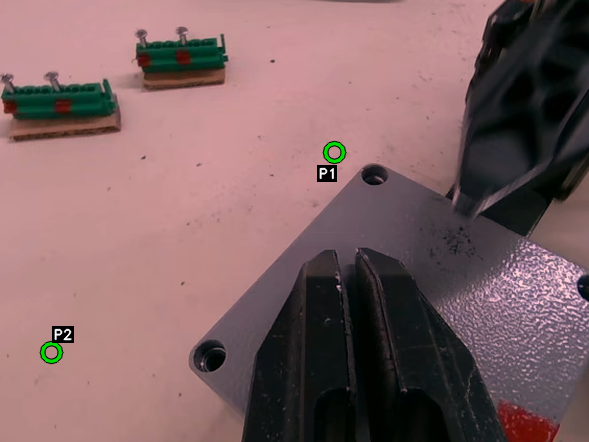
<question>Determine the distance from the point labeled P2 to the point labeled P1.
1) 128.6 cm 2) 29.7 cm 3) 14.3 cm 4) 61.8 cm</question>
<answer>3) 14.3 cm</answer>
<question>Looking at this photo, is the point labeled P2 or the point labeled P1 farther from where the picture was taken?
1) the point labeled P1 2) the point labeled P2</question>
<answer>1) the point labeled P1</answer>
